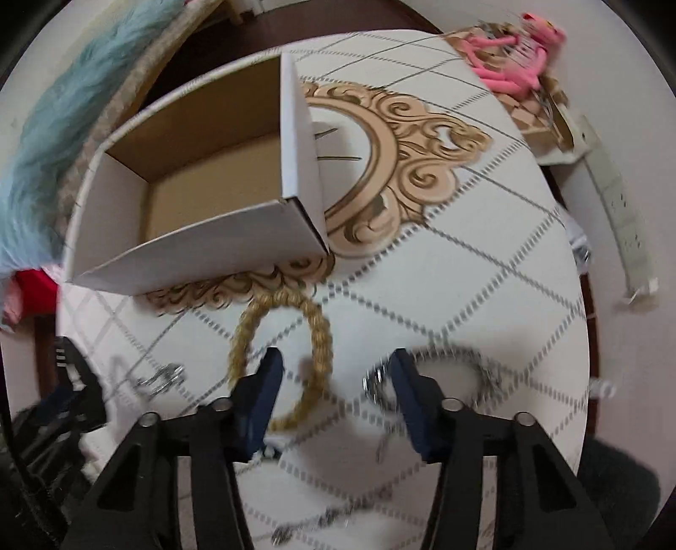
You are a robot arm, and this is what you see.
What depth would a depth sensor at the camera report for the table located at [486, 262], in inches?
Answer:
5.4 inches
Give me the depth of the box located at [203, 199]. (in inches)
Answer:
6.9 inches
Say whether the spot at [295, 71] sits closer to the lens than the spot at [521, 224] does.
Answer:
yes
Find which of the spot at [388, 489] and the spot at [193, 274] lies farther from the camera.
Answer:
the spot at [193, 274]
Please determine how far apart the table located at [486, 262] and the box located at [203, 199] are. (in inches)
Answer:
8.0 inches
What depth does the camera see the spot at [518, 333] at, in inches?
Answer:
4.9 inches
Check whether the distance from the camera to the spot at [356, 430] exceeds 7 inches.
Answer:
no
